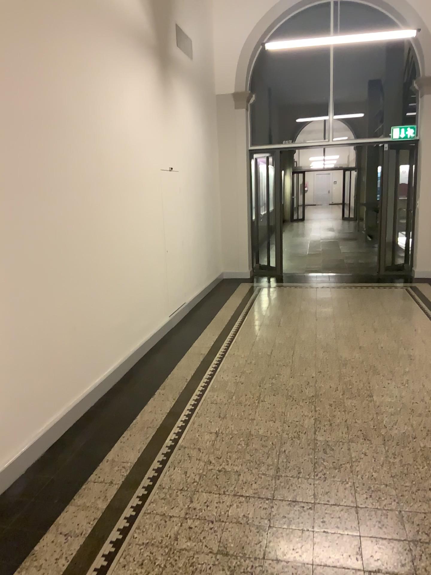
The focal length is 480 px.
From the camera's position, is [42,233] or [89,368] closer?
[42,233]

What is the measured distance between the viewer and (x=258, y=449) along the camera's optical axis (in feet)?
9.20

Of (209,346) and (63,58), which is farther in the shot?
(209,346)

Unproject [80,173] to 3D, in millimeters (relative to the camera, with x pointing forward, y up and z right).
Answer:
(3346, 757, -936)

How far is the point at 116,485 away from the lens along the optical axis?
2.52 meters

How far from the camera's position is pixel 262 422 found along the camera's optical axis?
3.12 m

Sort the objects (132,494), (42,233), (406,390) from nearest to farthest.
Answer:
(132,494), (42,233), (406,390)

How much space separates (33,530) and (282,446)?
4.56 feet

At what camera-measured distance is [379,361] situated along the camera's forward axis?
410cm

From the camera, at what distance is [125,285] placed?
419cm

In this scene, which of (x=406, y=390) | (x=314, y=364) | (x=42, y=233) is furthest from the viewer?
(x=314, y=364)

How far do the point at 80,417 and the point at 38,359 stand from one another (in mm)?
647

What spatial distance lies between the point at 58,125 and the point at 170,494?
2.29 meters

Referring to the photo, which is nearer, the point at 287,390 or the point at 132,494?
the point at 132,494

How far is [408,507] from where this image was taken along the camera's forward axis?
2.26m

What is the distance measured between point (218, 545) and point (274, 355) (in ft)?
7.84

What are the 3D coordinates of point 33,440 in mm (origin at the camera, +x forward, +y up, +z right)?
(2756, -916, -1042)

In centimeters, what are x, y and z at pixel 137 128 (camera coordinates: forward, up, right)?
(450, 144, -73)

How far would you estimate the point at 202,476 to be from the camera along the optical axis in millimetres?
2561

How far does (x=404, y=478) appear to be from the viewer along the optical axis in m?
2.48

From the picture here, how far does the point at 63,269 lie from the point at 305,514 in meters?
2.03

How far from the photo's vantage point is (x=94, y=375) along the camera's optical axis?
360cm

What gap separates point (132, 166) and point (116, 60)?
2.87 feet
